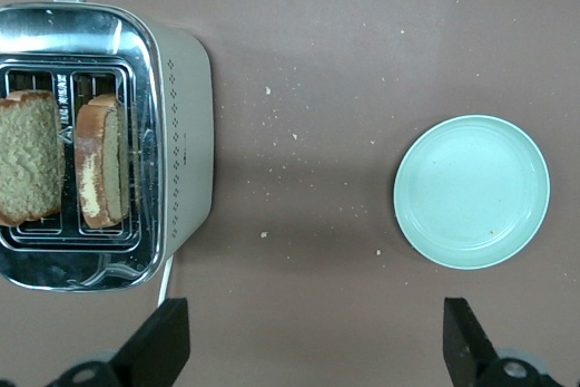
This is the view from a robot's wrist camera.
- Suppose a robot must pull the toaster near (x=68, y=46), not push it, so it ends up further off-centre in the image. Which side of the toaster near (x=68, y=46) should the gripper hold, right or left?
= left
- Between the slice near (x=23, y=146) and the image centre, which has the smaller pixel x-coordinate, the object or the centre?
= the object
